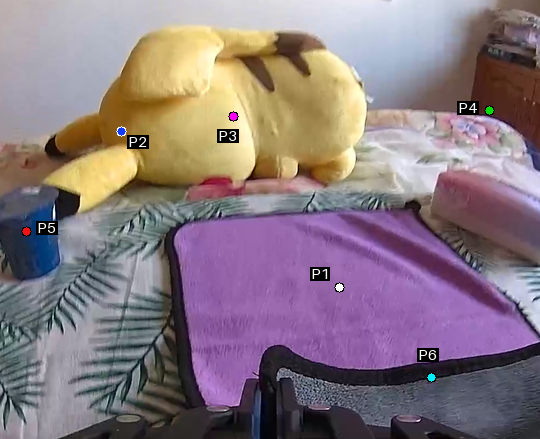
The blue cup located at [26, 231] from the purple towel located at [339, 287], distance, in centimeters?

~26.0 cm

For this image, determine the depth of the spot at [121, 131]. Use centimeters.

~48.8 cm

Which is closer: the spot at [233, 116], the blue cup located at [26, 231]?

The blue cup located at [26, 231]

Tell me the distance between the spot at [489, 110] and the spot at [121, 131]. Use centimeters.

~170.6 cm

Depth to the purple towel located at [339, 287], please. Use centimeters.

~32.2 cm

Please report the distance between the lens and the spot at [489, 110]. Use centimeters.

~165.1 cm

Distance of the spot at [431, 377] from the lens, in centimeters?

~18.1 cm

